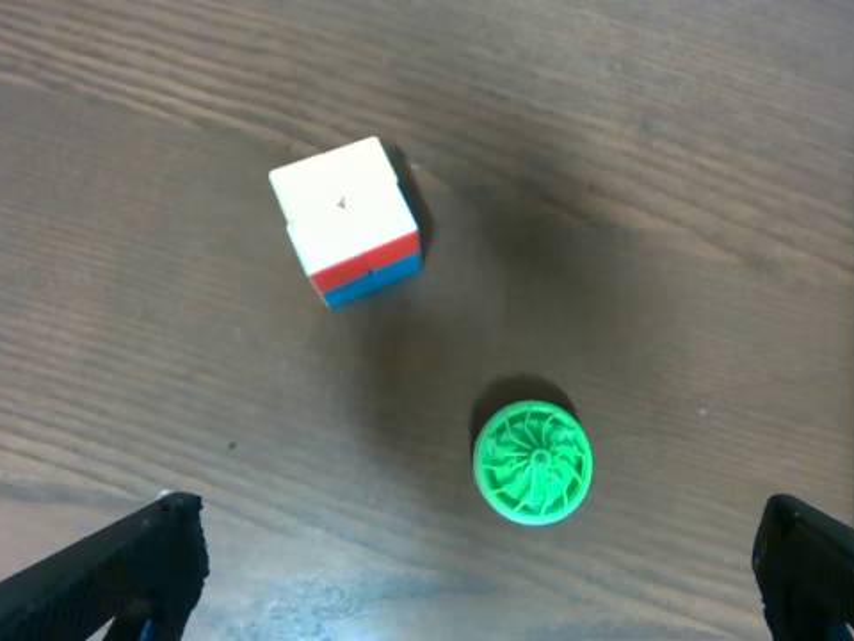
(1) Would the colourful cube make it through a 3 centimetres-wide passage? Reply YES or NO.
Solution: NO
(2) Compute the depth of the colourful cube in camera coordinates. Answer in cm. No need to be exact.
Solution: 24 centimetres
